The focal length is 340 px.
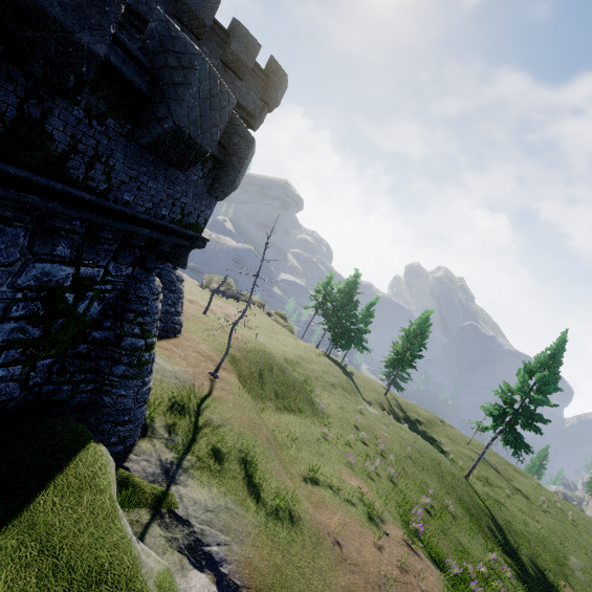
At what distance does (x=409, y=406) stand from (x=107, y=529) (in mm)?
47383

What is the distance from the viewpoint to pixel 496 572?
18254 millimetres

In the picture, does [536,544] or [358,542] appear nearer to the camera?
[358,542]

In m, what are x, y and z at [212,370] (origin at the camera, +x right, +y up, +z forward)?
(-4.35, -3.85, 17.48)

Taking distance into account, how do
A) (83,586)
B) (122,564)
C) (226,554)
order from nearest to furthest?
(83,586) < (122,564) < (226,554)

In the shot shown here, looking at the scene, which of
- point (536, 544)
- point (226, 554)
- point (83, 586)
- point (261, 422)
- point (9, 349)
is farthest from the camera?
point (536, 544)

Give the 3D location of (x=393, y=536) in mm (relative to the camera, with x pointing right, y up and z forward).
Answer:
(3882, -9603, 13532)

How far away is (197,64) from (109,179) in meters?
2.58

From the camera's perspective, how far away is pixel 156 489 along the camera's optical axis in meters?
9.26

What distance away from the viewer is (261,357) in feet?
77.9

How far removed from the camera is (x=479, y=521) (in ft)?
82.2

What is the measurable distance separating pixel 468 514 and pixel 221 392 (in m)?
21.7

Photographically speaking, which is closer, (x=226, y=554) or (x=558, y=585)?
(x=226, y=554)

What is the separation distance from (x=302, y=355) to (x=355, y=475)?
18501mm

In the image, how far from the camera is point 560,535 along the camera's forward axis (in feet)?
101

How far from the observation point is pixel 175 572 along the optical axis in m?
7.94

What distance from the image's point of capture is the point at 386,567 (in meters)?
11.6

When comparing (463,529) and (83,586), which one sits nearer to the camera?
(83,586)

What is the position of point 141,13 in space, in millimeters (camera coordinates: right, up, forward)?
(-6150, 11293, 13202)

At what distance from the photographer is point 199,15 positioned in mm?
14057

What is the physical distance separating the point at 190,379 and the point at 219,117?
11.5m

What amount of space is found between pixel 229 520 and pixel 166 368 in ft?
23.2

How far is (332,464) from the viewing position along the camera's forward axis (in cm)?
1745
